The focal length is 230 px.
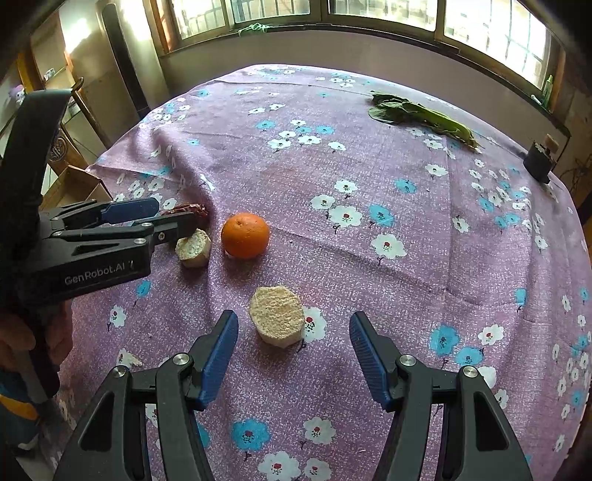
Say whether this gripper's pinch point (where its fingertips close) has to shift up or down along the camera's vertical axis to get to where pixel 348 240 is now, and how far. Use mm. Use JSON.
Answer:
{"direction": "up", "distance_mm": 48}

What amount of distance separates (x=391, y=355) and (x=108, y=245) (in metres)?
0.142

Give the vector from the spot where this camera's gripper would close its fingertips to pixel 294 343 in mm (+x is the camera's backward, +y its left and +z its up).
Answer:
(-6, 0, -18)

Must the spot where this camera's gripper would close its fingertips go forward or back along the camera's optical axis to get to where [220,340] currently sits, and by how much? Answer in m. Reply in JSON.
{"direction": "back", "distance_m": 0.036}

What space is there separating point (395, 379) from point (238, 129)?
0.318 meters

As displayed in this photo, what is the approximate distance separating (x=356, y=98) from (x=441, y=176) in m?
0.217

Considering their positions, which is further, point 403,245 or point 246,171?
point 246,171

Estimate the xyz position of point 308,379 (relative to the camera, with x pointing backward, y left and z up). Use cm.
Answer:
(-12.3, -1.0, -7.5)

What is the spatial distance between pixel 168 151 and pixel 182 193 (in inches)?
3.49

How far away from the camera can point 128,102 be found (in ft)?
3.758

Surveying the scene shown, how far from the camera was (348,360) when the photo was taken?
0.127m

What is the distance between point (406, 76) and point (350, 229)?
1.063 m

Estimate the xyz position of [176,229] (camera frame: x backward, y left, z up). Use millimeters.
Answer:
(-153, 86, 19)

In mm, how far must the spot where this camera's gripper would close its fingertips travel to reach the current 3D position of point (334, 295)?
34

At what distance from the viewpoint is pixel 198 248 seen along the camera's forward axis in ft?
0.517

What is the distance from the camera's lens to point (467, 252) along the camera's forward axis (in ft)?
0.506

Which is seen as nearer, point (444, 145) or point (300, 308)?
point (300, 308)

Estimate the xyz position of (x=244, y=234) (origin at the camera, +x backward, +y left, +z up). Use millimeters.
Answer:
(-149, 33, 14)

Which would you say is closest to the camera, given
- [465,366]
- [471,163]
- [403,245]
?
[465,366]

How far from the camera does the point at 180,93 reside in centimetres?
140.0

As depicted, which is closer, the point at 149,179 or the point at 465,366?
the point at 465,366

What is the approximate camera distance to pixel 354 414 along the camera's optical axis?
0.109m

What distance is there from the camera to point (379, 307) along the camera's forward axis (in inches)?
5.54

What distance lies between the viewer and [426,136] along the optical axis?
0.244m

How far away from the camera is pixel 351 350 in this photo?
0.130 metres

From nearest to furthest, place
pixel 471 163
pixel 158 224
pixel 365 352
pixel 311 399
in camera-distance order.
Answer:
1. pixel 365 352
2. pixel 311 399
3. pixel 158 224
4. pixel 471 163

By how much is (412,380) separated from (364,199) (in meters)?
0.158
